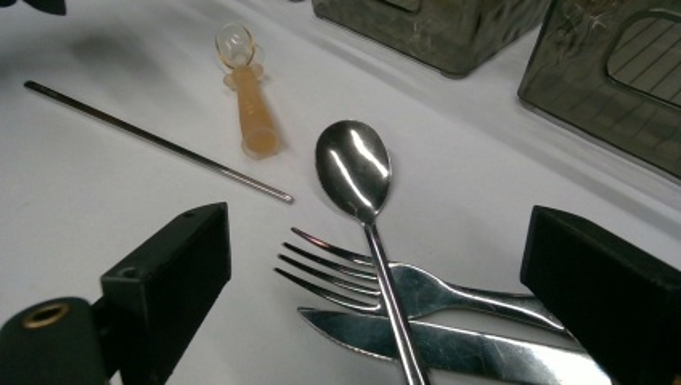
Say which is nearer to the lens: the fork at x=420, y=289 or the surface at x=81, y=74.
The fork at x=420, y=289, I think.
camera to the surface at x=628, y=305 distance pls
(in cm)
About 6.4 cm.
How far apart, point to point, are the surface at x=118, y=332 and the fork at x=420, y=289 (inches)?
Estimated: 4.2 in.
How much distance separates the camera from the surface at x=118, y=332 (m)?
The camera is 0.055 m from the surface at x=118, y=332.
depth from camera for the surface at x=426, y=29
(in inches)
Looks like 8.3 in.
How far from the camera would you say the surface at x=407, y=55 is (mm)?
I'd estimate 238 mm.
